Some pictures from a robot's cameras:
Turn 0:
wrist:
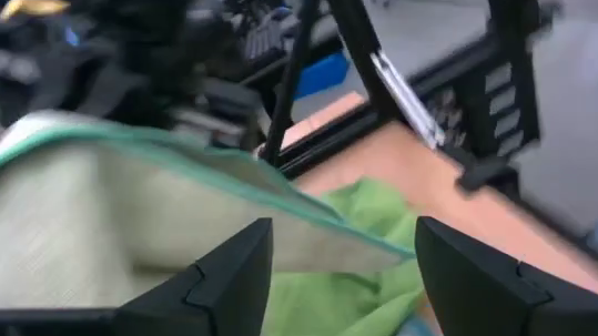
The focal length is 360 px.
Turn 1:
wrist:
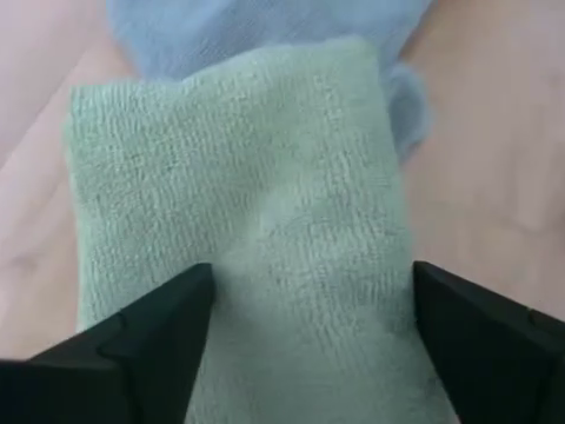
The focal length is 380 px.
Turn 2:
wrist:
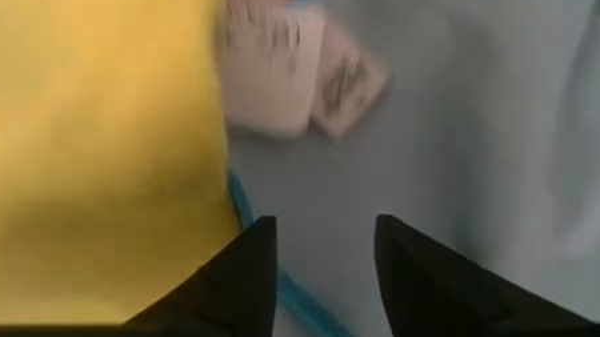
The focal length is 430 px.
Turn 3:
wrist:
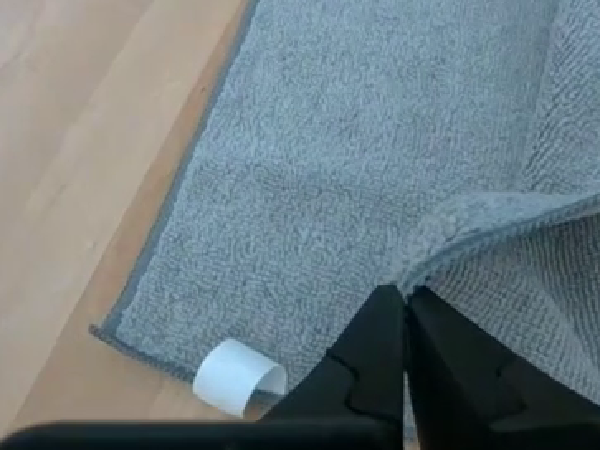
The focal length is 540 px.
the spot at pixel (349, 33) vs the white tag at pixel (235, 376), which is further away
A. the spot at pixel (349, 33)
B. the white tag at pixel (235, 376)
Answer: A
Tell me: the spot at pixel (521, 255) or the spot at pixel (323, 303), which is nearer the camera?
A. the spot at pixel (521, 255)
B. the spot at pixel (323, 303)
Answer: A
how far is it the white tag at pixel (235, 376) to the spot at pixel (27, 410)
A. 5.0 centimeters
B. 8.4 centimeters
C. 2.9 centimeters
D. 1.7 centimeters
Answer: B
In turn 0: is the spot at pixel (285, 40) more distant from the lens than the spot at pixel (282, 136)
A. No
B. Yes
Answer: B
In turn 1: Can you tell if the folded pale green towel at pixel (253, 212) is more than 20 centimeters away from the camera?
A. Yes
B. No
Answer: B
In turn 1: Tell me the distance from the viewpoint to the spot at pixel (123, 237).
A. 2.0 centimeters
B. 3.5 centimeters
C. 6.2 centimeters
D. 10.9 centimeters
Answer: D
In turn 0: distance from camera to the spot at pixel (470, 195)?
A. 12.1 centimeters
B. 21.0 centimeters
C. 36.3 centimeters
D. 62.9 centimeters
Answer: C
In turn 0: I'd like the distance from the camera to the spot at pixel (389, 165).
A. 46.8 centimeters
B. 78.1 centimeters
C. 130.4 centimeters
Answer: A
